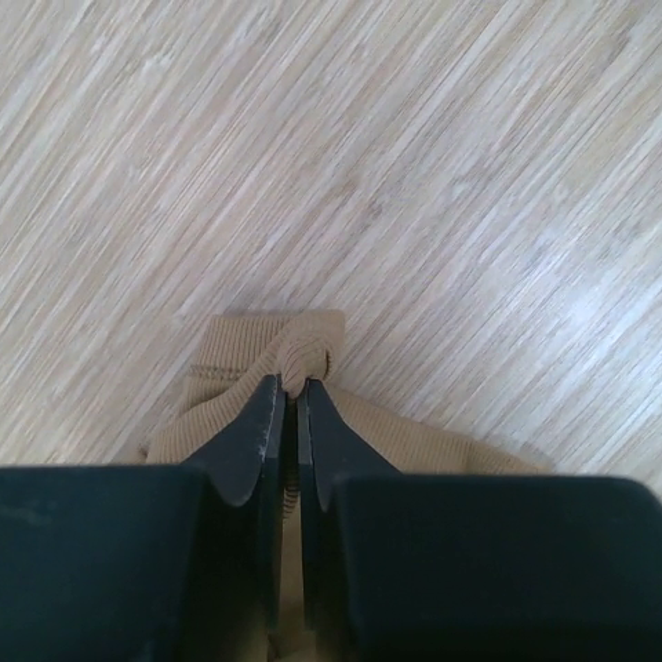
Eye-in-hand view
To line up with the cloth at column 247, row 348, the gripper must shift left.
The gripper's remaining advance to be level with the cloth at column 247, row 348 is 0.036 meters.
